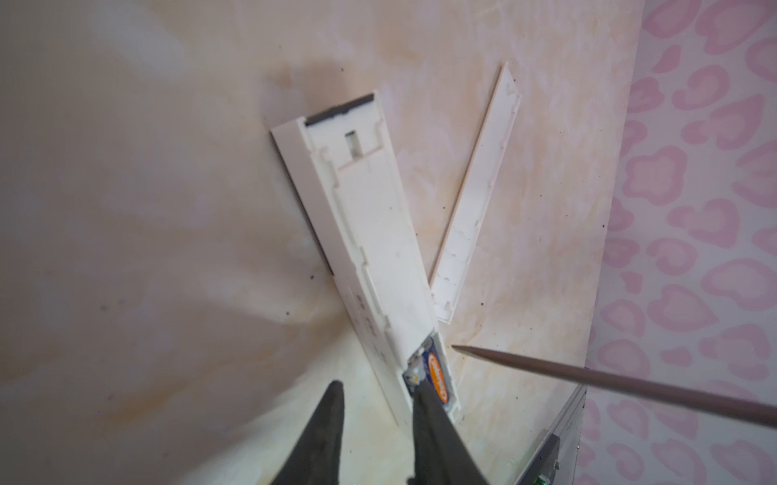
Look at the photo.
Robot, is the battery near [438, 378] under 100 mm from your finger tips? Yes.
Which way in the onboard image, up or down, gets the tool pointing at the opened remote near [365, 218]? Up.
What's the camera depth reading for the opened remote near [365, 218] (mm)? About 85 mm.
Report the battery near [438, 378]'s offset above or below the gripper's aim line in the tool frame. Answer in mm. Down by 22 mm.
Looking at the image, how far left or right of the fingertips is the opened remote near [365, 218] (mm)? Left by 3 mm.
